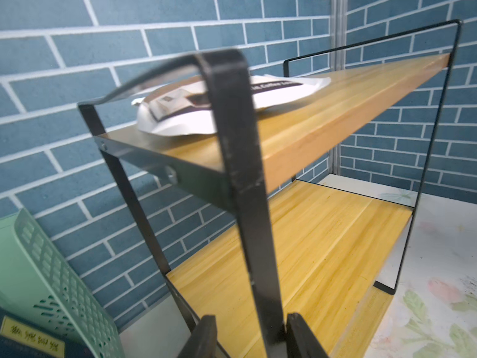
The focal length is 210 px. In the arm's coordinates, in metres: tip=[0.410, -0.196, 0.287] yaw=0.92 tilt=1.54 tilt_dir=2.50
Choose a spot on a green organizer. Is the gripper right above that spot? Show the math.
Green organizer: pixel (16, 272)
Where the gripper would land: (250, 315)
Error right in the image ~ -0.340 m
Error up in the image ~ 0.146 m
Image right, in the arm's axes = (cos(yaw), sin(yaw)) = (cos(0.92), sin(0.92)) = (0.606, 0.796)
Image up, in the arm's axes = (-sin(yaw), cos(yaw)) = (-0.796, 0.606)
Move = error right * image right + error up * image up = -0.340 * (0.606, 0.796) + 0.146 * (-0.796, 0.606) = (-0.322, -0.182) m
Target = tip + move = (0.410, -0.196) + (-0.322, -0.182) = (0.088, -0.378) m
Length of the move = sqrt((-0.322)**2 + (-0.182)**2) = 0.370 m
Lined up (within 0.02 m)? 0.370 >= 0.02, so no
